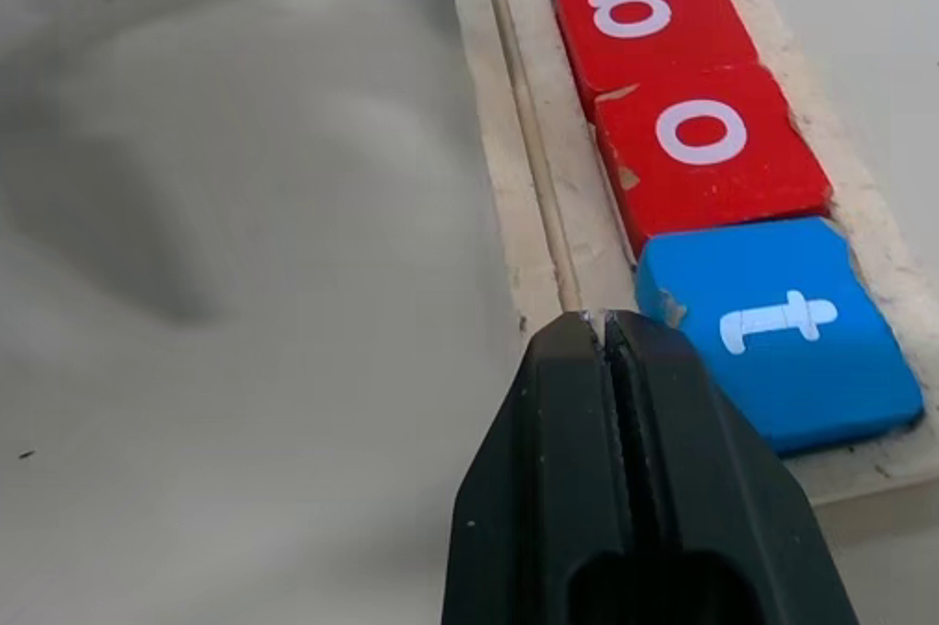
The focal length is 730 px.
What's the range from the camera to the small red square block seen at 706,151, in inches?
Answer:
4.5 inches
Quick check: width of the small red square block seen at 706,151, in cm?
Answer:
3.0 centimetres
